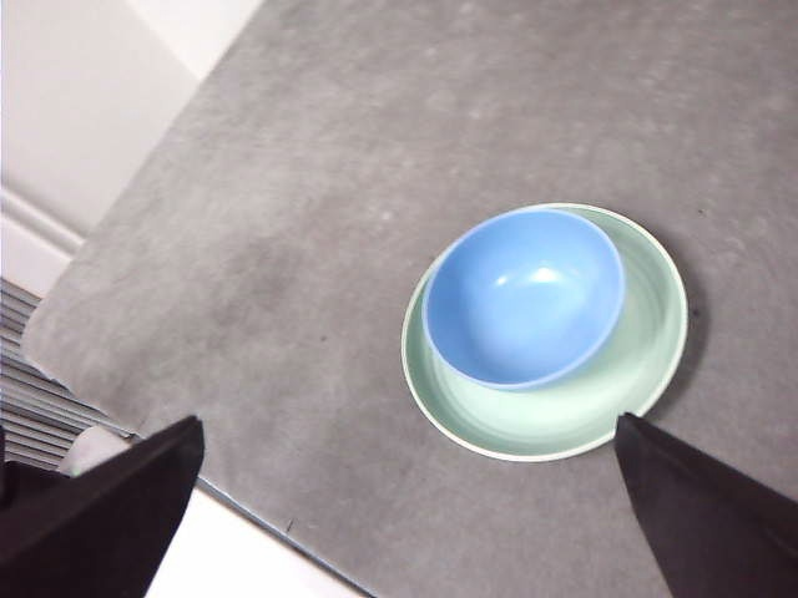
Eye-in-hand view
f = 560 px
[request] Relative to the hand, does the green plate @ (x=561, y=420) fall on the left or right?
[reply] Right
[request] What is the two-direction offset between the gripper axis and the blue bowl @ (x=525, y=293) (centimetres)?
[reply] Right 9.0 cm; down 8.3 cm
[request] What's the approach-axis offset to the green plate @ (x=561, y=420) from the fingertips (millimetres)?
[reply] Approximately 214 mm
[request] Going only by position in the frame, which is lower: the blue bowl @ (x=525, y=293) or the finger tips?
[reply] The finger tips
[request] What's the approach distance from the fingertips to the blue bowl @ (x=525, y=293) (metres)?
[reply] Approximately 0.304 m
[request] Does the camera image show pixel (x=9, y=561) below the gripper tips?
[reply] Yes
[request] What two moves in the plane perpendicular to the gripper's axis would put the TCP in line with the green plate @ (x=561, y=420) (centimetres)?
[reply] Right 10.1 cm; down 13.9 cm
